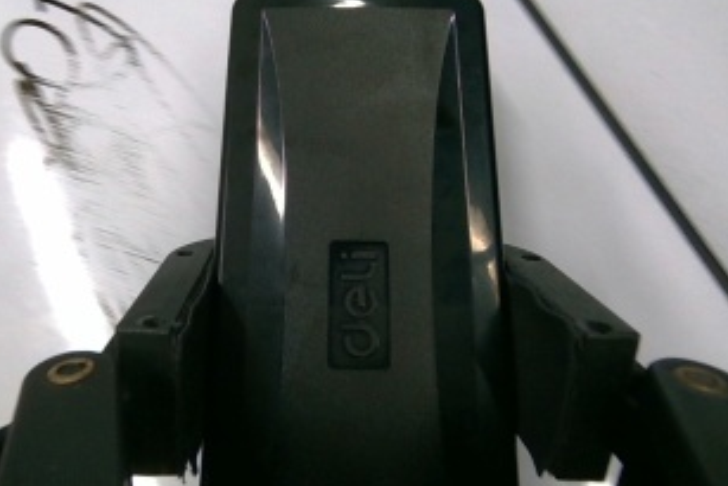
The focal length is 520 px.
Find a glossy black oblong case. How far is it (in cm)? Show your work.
Location: (359, 406)
Edges: (219, 256), (499, 256)
Apparent size = 499 - 219 = 280 px
Physical size ≈ 4.2 cm
Depth = focal length × physical size / apparent size = 520 × 4.2 / 280 = 7.8 cm
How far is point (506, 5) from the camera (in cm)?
13.3
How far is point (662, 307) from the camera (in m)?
0.11
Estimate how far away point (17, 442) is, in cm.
4.8
